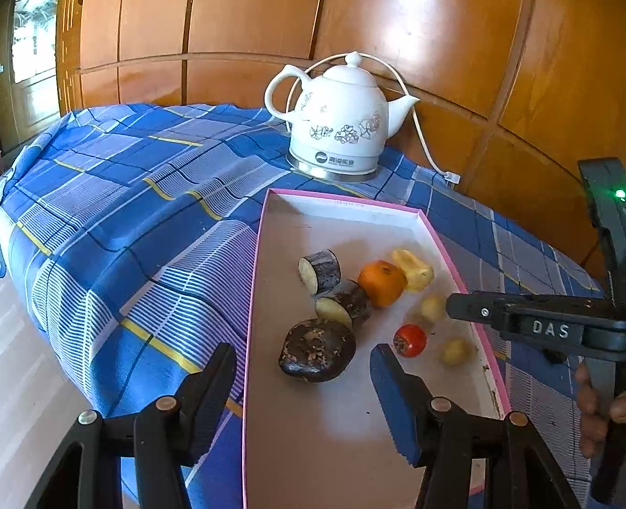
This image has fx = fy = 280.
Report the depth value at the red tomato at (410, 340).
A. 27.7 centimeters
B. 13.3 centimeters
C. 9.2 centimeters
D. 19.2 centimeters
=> D
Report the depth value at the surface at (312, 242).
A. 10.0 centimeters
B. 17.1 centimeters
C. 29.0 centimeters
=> C
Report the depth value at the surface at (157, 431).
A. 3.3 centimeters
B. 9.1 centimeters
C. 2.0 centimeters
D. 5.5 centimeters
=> D
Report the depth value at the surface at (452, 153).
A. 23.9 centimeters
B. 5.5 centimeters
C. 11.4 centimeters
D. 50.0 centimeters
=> D
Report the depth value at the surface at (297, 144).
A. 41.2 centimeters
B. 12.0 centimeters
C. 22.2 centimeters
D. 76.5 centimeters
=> A
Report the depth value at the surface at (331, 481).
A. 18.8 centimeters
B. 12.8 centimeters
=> B
